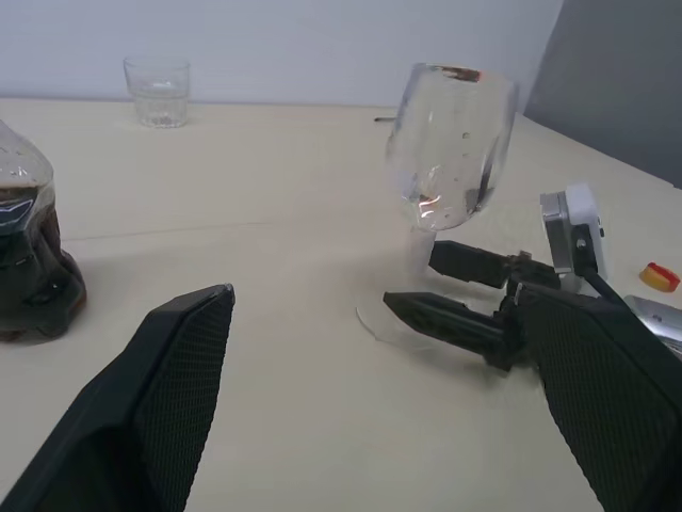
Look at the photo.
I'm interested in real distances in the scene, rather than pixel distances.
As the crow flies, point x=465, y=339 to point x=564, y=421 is 7.0 inches.
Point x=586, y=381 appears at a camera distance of 2.9 inches.
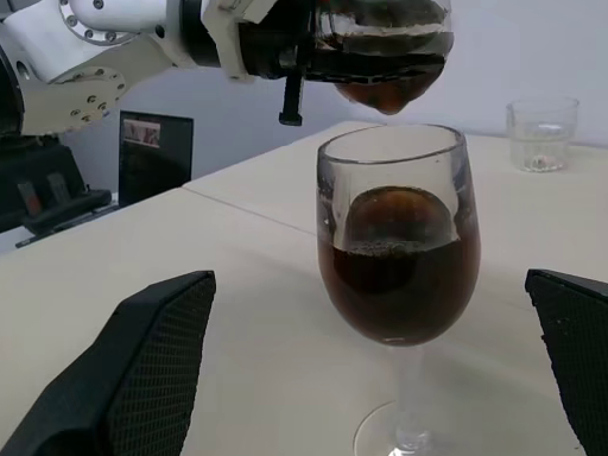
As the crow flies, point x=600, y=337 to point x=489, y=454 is 8.4 inches.
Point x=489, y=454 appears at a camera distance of 9.9 inches.
